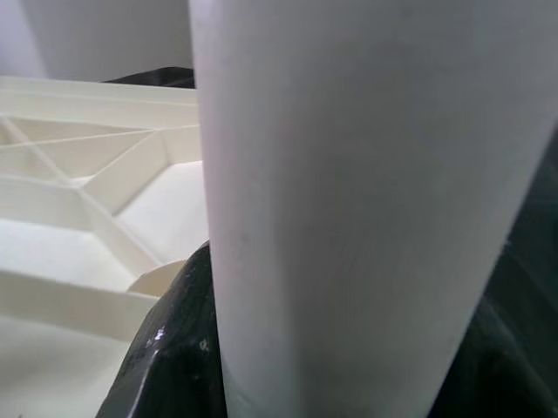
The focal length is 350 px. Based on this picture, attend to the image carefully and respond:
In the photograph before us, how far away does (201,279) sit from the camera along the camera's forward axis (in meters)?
0.065

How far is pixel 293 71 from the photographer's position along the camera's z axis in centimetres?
4.3

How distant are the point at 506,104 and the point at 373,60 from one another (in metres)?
0.018

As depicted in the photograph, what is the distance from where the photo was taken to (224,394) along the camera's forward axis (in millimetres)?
60

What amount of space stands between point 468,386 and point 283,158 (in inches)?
1.83

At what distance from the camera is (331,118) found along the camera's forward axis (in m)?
0.044

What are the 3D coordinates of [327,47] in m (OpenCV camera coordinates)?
(0.006, -0.018, 0.040)

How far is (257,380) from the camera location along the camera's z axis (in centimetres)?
5.6

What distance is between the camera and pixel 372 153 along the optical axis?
0.148 ft

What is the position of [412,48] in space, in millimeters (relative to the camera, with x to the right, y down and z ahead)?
(15, -18, 40)

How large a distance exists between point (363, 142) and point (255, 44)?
18 millimetres

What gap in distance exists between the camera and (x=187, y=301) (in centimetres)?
6.1

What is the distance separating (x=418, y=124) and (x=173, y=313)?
0.048m

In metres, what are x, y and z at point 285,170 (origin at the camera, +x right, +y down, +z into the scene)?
(0.001, -0.005, 0.048)

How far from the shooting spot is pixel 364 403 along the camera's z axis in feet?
0.178

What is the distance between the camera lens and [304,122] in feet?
0.148
